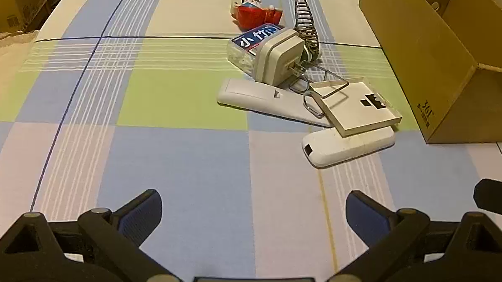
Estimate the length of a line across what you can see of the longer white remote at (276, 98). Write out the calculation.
Actual size ≈ 3.3 cm
Endpoints: (273, 115), (279, 88)
Apparent size = √((279 − 273)² + (115 − 88)²) = 28 px
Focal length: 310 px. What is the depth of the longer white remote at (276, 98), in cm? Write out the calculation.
Depth = focal length × actual size ÷ apparent size = 310 × 3.3 ÷ 28 = 36.5 cm
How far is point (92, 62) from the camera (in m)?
0.390
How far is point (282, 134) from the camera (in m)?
0.341
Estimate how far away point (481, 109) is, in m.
0.308
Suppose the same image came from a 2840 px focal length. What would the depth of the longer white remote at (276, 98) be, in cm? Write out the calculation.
Depth = focal length × actual size ÷ apparent size = 2840 × 3.3 ÷ 28 = 334.7 cm
